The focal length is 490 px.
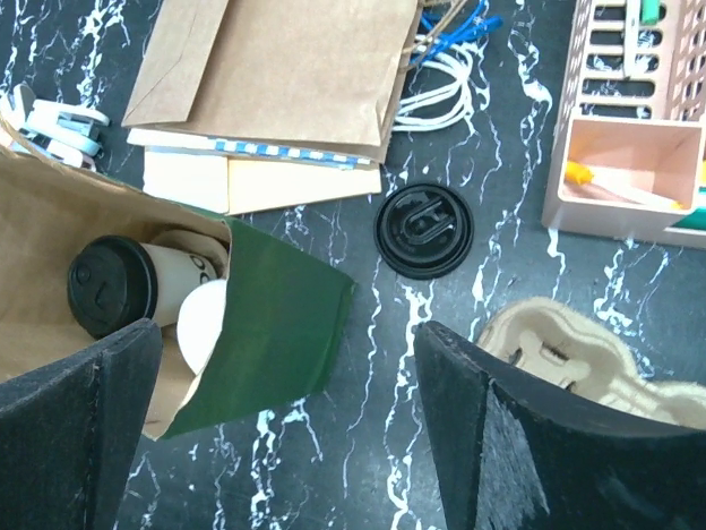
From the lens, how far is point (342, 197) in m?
0.49

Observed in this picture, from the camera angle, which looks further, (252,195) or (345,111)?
(252,195)

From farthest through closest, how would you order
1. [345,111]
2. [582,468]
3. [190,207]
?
1. [345,111]
2. [190,207]
3. [582,468]

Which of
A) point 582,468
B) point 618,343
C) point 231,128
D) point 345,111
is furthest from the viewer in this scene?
point 231,128

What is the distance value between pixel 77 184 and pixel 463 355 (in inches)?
11.32

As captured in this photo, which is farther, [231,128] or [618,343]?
[231,128]

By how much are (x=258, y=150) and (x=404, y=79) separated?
0.16 m

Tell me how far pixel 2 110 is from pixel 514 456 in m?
0.73

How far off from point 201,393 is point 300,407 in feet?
0.82

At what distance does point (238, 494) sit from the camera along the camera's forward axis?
0.47m

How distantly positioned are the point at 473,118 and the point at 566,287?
17.7cm

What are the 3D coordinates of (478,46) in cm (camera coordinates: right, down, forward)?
(12.0, -21.1, 48.9)

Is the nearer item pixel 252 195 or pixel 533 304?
pixel 533 304

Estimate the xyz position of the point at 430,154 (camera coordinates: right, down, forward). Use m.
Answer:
(0.073, -0.106, 0.482)

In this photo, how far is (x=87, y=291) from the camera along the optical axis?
376 millimetres

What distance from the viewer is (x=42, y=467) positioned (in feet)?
0.26

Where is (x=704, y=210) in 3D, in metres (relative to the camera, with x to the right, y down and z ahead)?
(0.246, -0.038, 0.365)

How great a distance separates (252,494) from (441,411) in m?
0.41

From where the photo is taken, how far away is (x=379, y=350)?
0.46m

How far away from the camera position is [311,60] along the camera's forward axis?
1.565 feet

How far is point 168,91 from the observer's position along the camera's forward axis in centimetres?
50.1

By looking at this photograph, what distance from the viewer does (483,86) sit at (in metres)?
0.48

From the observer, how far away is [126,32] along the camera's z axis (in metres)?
0.59
